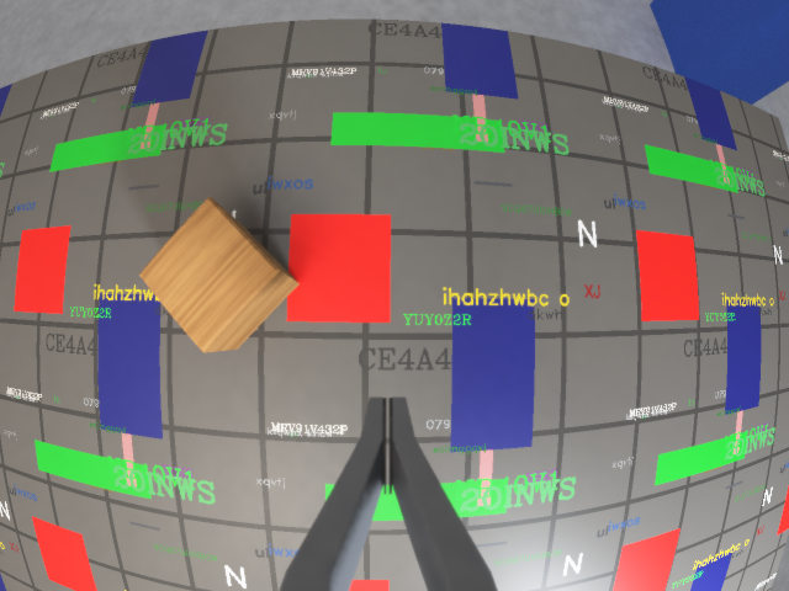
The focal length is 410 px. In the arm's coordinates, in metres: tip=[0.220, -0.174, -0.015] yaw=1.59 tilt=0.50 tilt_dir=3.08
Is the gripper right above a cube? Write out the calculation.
Cube: at (217, 280)
Where the gripper would land: (382, 392)
Offset right in the image ≈ -0.069 m
Offset up in the image ≈ 0.050 m
Image right, in the arm's axes = (cos(yaw), sin(yaw)) = (cos(1.59), sin(1.59)) = (-0.019, 1.000)
Image up, in the arm's axes = (-sin(yaw), cos(yaw)) = (-1.000, -0.019)
Move = offset right * image right + offset up * image up = -0.069 * (-0.019, 1.000) + 0.050 * (-1.000, -0.019) = (-0.049, -0.070) m
Goal = tip + move = (0.220, -0.174) + (-0.049, -0.070) = (0.171, -0.244) m
Distance to move = sqrt((-0.049)^2 + (-0.070)^2) = 0.085 m
Lined up (within 0.02 m)? 0.085 >= 0.02, so no
